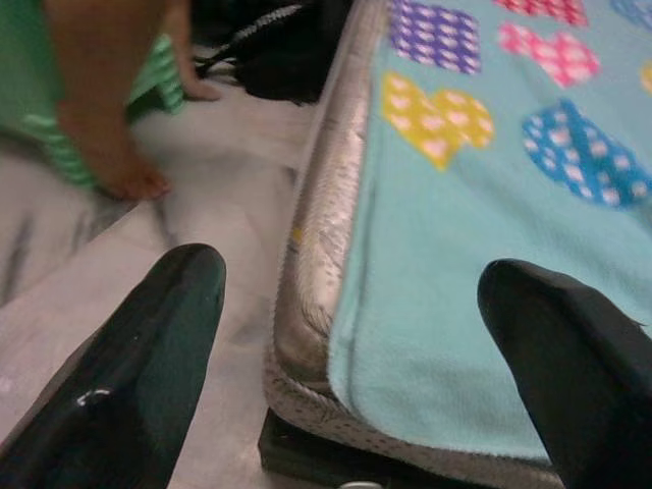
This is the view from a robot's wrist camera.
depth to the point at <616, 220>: 13.6 in.
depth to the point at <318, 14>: 35.8 in.
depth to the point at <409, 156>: 14.1 in.
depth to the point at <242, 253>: 31.6 in.
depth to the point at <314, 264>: 11.7 in.
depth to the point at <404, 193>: 13.1 in.
